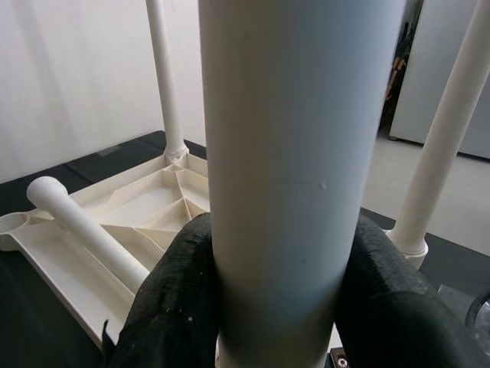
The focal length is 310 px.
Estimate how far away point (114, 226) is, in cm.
49.1
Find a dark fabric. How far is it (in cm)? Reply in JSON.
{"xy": [390, 306], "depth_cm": 5.6}
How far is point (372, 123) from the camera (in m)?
0.055
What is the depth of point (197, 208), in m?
0.538
